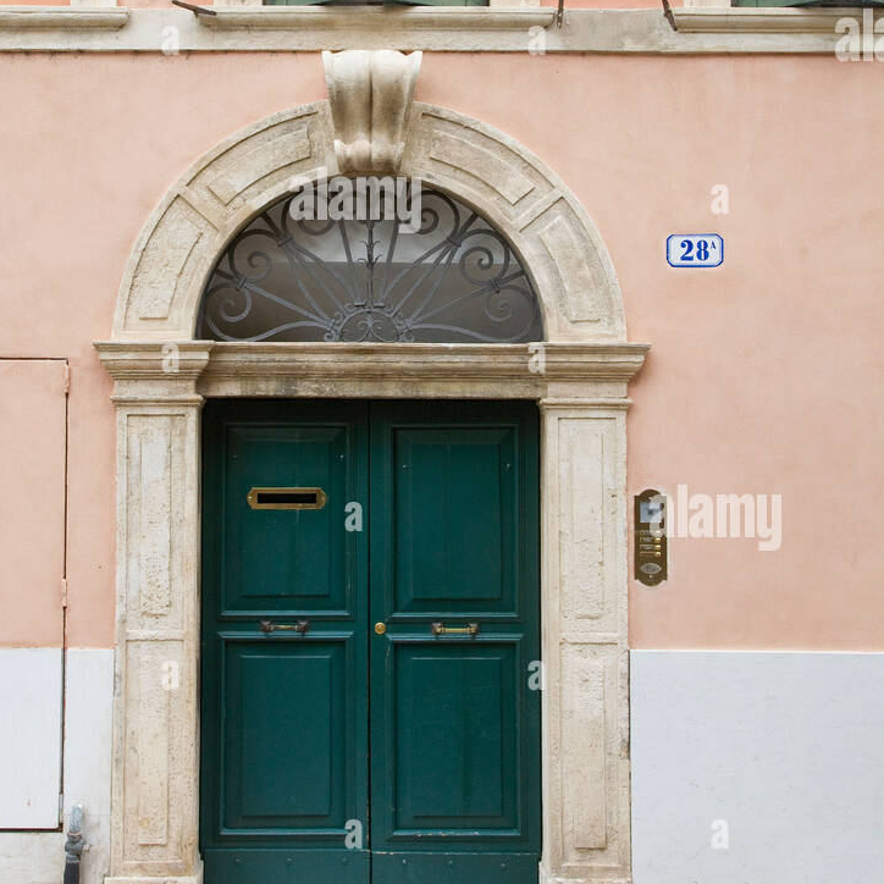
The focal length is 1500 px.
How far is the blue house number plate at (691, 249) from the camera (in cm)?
645.7
